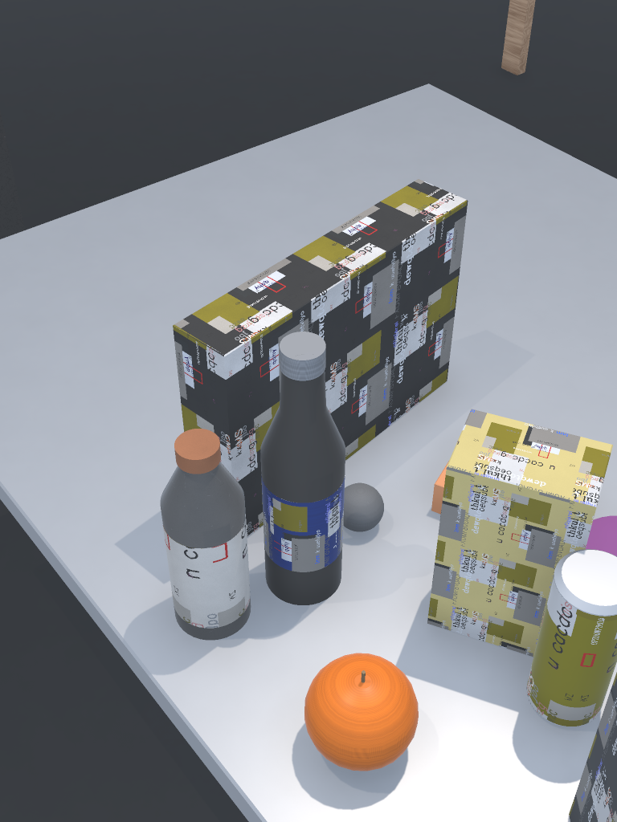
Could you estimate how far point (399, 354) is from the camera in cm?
91.6

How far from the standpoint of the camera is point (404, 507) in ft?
2.923

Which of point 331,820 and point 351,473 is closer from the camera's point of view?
point 331,820

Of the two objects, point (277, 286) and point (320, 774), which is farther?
point (277, 286)

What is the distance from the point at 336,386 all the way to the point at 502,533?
0.694 feet

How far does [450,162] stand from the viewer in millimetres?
1331

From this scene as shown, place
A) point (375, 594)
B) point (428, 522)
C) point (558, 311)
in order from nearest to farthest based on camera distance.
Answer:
point (375, 594) < point (428, 522) < point (558, 311)

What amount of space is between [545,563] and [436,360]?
30.6 centimetres

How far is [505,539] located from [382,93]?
245.5 cm

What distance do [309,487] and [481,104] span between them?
7.900 ft

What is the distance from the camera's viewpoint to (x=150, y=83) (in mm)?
3008

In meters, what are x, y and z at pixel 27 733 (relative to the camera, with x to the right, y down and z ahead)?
(-0.390, 0.448, 1.471)

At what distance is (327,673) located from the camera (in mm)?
696

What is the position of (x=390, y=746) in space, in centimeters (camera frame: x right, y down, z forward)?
(5.2, 21.4, 67.5)

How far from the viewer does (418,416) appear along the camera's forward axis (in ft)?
3.204

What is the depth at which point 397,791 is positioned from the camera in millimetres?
701

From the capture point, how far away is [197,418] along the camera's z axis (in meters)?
0.797
